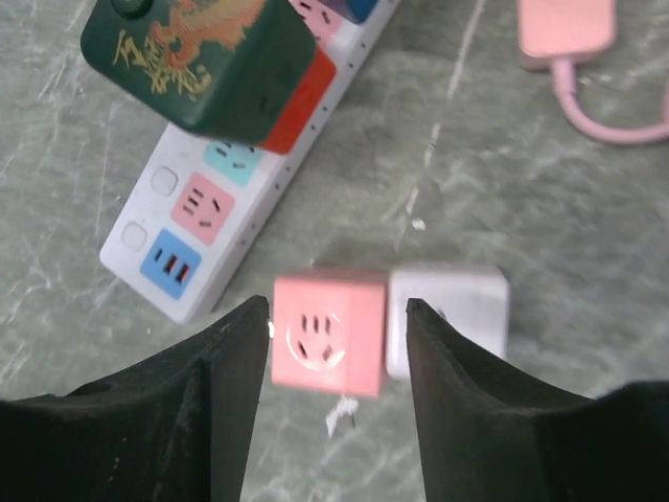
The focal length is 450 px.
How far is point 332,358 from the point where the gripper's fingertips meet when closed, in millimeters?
92

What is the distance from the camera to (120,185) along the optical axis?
332 millimetres

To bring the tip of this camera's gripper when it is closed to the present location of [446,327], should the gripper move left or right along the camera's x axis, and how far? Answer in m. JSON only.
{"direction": "right", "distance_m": 0.027}

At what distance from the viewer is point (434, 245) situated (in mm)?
275

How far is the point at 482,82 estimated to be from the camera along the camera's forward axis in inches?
10.25

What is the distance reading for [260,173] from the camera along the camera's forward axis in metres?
0.269

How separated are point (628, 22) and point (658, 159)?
0.250 feet

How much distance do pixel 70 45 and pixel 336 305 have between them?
283 millimetres

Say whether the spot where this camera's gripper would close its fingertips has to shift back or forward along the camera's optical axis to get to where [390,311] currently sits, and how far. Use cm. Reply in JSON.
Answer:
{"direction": "forward", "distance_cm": 7.7}

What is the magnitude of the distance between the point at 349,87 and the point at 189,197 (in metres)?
0.120

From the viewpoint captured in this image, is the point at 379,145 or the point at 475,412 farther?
the point at 379,145

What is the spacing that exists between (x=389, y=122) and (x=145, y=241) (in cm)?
17.1

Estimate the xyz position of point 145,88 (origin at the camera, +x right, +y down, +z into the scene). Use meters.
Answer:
(-0.063, -0.054, 0.153)

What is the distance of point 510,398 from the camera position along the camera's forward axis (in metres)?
0.067

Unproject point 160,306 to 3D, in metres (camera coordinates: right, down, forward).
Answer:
(-0.111, 0.036, 0.294)

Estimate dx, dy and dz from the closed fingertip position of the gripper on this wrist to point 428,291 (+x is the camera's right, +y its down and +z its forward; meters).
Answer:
(0.046, 0.002, 0.073)

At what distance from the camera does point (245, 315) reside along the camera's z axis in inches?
4.82

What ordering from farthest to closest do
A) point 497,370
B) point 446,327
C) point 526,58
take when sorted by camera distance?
point 526,58 → point 446,327 → point 497,370

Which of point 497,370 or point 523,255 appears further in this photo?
point 523,255

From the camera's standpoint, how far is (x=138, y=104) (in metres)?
0.324

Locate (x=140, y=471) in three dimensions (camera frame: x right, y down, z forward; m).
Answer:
(-0.026, 0.030, 0.062)

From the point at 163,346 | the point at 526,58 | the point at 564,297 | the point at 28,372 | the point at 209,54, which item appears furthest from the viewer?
the point at 28,372

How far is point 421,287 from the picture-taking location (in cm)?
22.3

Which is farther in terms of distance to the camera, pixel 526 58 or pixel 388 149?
pixel 388 149

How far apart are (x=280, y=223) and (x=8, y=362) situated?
0.262 meters

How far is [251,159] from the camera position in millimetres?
271

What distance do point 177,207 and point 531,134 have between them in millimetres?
217
